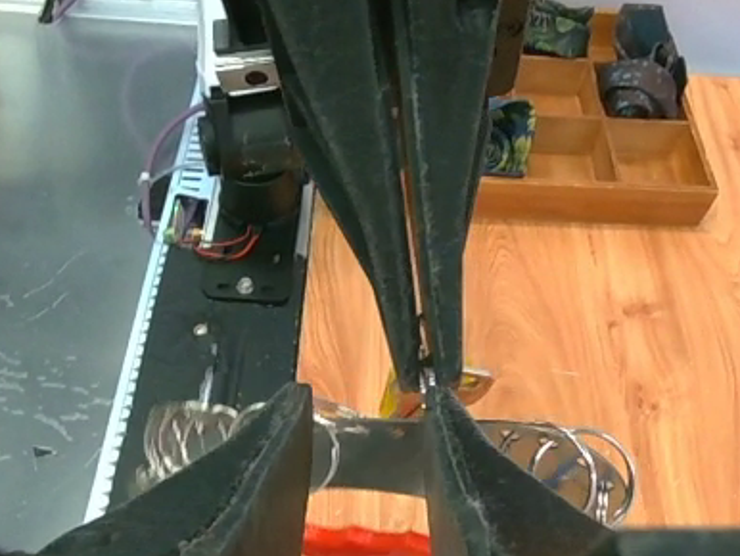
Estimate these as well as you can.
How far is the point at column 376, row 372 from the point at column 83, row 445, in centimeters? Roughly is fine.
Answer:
22 cm
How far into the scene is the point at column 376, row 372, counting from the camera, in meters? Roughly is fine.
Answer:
0.58 m
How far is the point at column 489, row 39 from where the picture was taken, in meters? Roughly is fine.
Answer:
0.14 m
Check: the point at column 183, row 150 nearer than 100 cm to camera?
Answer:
yes
